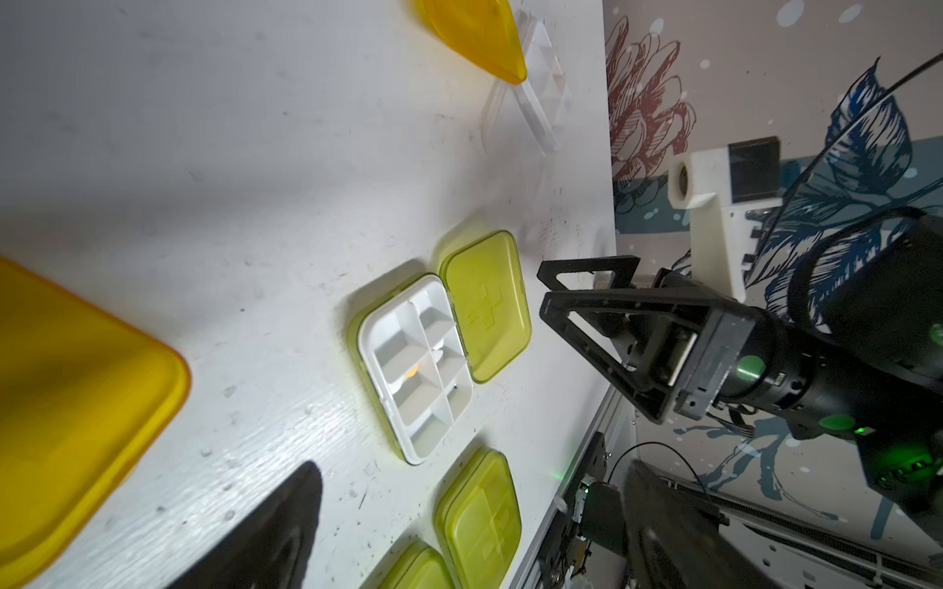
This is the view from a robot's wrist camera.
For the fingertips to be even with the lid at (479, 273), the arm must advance 0.167 m.
